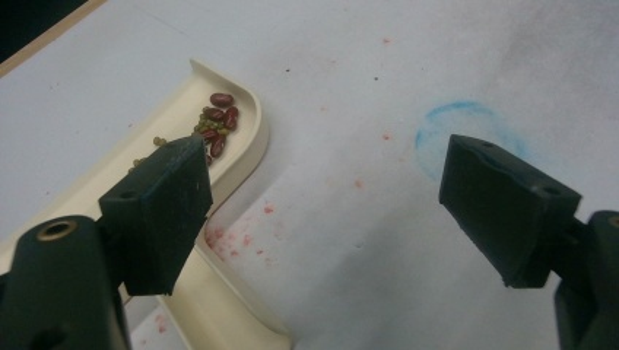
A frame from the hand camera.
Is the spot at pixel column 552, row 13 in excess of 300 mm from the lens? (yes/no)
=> No.
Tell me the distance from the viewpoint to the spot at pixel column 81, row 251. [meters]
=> Roughly 0.063 m.
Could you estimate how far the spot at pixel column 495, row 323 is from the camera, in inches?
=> Roughly 4.3 in.
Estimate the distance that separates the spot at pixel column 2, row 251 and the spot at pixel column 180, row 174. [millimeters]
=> Roughly 192 mm.
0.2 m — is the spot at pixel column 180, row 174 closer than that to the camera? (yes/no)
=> Yes.
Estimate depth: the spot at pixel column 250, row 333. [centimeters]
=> Roughly 13.0 cm.
